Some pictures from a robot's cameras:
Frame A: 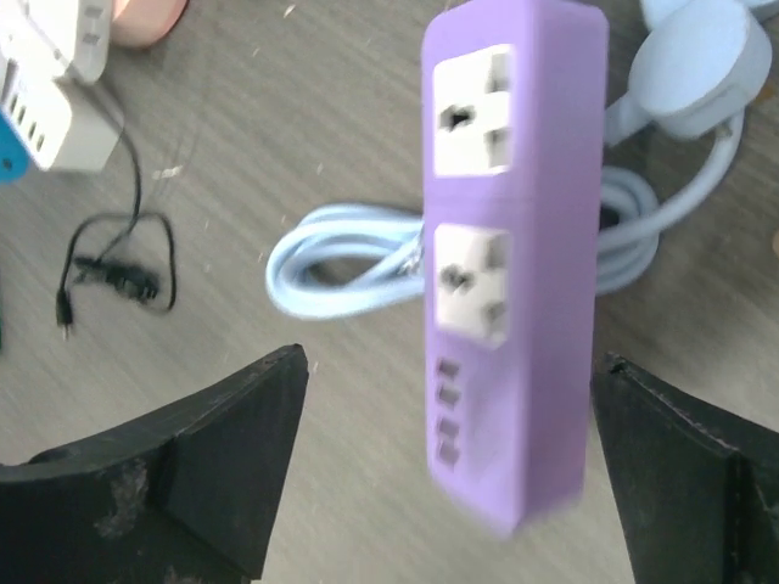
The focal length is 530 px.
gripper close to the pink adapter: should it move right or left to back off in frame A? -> Right.
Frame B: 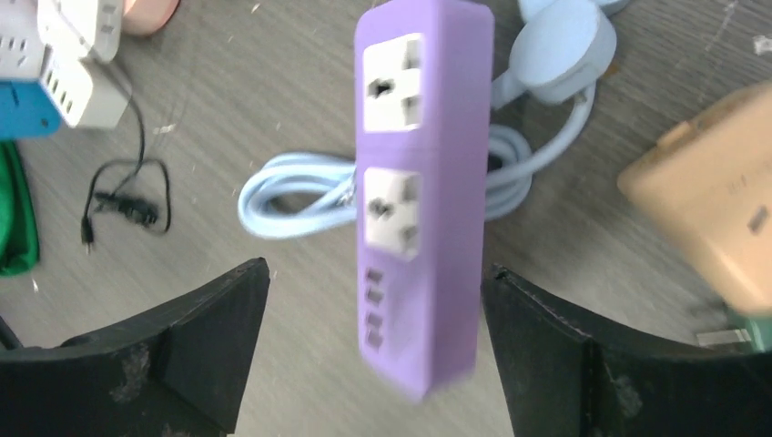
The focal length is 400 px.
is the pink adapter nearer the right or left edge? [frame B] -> Left.
